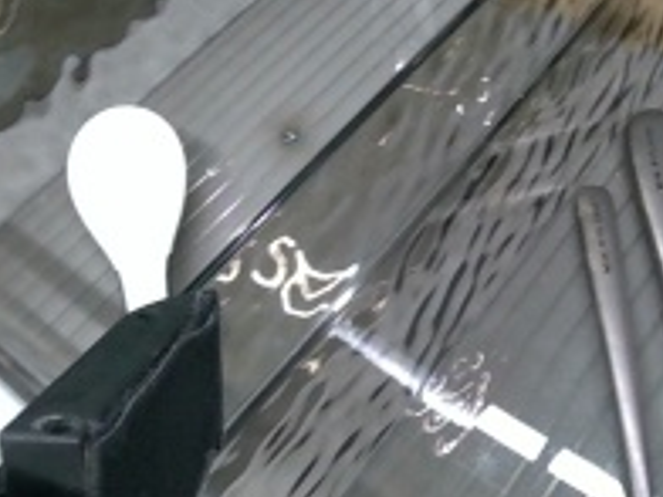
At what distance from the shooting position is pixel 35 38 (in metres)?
0.323

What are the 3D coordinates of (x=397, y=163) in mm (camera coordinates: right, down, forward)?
(20, -25, 217)

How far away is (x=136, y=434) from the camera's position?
71mm

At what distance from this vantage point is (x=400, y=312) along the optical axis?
0.620 ft

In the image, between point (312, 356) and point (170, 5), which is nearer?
point (312, 356)

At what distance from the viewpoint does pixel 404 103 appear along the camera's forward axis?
0.203 meters

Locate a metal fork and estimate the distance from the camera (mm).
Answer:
(624, 383), 209 mm

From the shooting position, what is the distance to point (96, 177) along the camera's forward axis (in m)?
0.282

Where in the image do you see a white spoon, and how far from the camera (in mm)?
(126, 180), 280 mm

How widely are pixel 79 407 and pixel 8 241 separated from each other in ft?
0.836

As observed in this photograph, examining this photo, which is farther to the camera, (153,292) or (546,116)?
(153,292)

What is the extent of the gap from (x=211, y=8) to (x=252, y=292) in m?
0.195

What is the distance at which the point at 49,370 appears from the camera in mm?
261

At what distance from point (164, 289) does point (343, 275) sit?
2.62 inches

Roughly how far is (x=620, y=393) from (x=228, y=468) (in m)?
0.120

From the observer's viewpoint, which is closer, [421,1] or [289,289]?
[289,289]

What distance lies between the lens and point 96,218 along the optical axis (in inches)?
10.86

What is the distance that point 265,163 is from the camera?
0.295 metres

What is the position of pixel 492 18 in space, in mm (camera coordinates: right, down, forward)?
(48, -68, 217)
